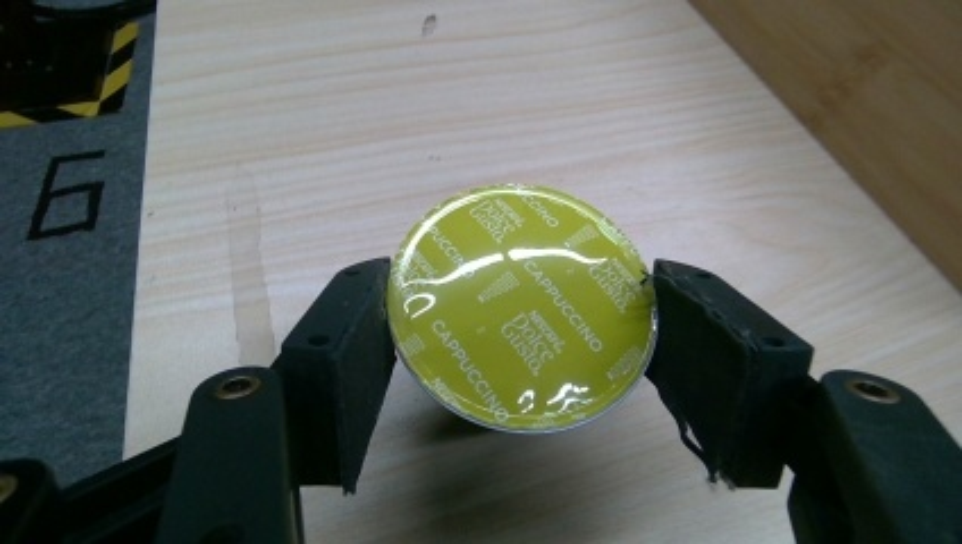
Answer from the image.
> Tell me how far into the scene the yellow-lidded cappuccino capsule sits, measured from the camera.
87 mm.
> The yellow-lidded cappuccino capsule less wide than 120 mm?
Yes.
